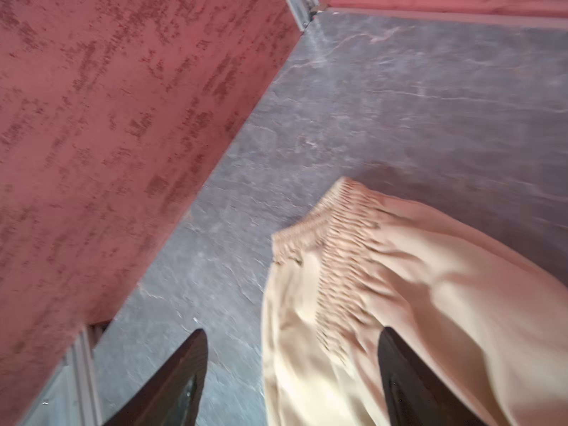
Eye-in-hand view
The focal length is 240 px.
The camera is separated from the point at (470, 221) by 21.1 centimetres.
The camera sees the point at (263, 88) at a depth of 49.0 centimetres.
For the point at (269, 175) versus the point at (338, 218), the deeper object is the point at (269, 175).
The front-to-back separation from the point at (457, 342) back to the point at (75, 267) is 26.9 centimetres.
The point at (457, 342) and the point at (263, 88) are 48.9 centimetres apart.
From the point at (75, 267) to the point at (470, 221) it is 57.7 centimetres.
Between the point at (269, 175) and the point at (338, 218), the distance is 16.5 centimetres.
